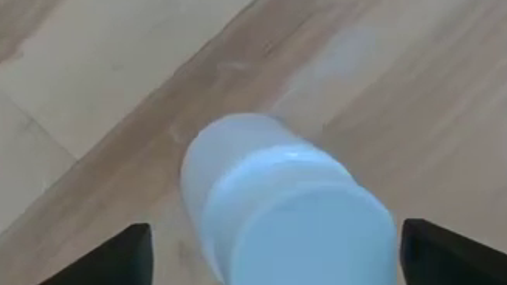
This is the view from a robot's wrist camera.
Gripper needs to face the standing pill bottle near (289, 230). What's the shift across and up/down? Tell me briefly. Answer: The move is 2 mm right and 8 mm up.
